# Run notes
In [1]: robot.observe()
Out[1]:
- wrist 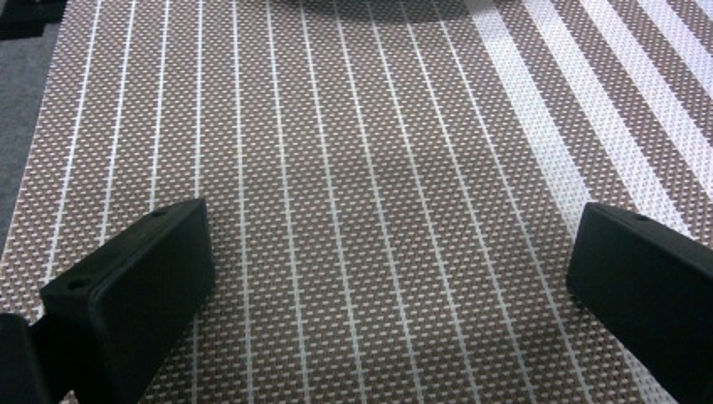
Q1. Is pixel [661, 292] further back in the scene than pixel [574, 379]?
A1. no

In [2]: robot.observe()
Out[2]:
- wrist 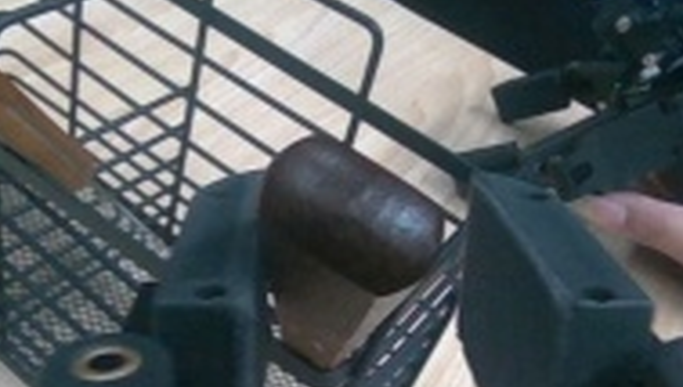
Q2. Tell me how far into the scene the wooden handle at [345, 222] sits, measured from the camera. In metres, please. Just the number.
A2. 0.099

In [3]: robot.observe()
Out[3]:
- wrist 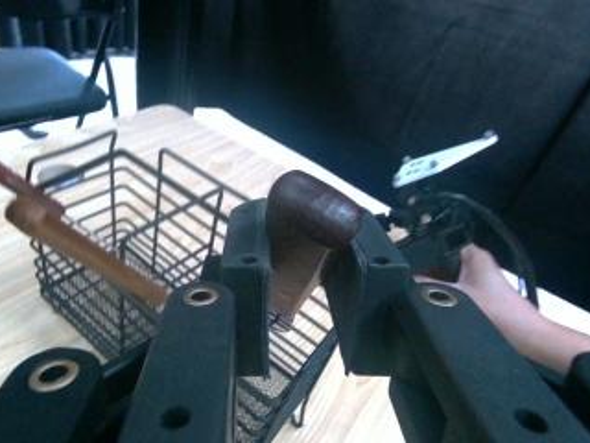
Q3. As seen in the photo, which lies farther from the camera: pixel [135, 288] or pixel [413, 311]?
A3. pixel [135, 288]

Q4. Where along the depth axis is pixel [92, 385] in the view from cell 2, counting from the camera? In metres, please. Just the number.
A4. 0.068

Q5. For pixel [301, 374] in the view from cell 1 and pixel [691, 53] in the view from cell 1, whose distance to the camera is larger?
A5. pixel [691, 53] in the view from cell 1

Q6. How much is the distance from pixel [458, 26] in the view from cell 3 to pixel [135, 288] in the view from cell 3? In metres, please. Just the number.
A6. 1.198

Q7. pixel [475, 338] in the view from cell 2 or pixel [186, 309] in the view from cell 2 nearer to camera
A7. pixel [186, 309] in the view from cell 2

